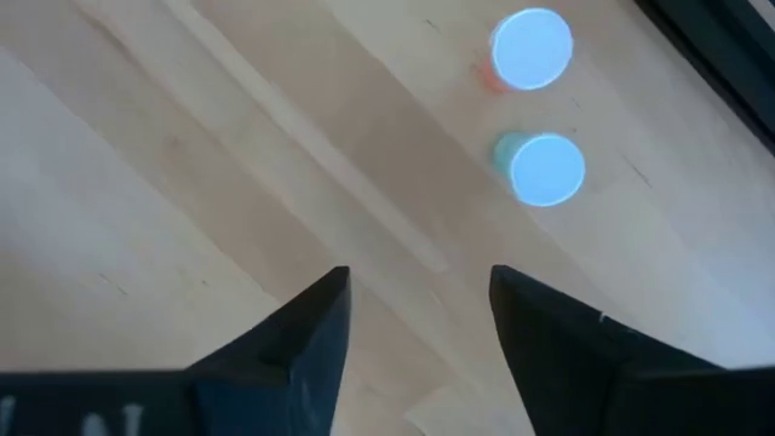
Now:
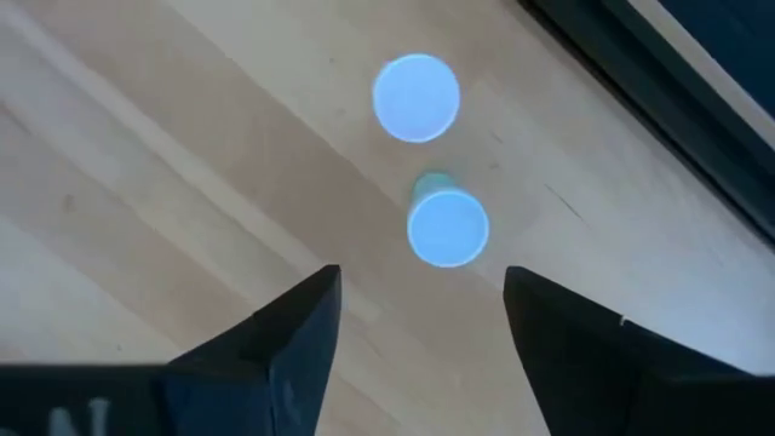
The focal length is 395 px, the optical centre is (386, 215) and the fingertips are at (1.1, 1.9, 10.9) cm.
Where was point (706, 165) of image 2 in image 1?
out of view
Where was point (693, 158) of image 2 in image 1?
out of view
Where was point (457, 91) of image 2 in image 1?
[570, 46]
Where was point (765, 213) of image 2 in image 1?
out of view
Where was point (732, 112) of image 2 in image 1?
out of view
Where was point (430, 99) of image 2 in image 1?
[545, 50]
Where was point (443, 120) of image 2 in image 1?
[553, 71]
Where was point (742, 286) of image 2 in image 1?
out of view
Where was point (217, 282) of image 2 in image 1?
[303, 229]
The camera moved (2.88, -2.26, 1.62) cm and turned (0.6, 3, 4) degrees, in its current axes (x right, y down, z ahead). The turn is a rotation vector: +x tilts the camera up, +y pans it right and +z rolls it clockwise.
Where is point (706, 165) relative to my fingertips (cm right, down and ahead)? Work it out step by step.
Match in image 1: out of view, so can't triangulate
Depth by eye ≈ 15.8 cm
Right of the camera ≈ 13.0 cm
Down from the camera ≈ -2.0 cm
From the fingertips = (right, down, depth) − fingertips = (13.0, -2.0, 15.8) − (1.1, 1.9, 10.9) = (11.9, -3.9, 4.9) cm
Is that point where the fingertips would close? no
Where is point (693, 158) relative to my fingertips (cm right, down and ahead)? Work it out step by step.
Match in image 1: out of view, so can't triangulate
Depth by eye ≈ 16.2 cm
Right of the camera ≈ 12.8 cm
Down from the camera ≈ -2.4 cm
From the fingertips = (right, down, depth) − fingertips = (12.8, -2.4, 16.2) − (1.1, 1.9, 10.9) = (11.7, -4.3, 5.3) cm
Is that point where the fingertips would close? no
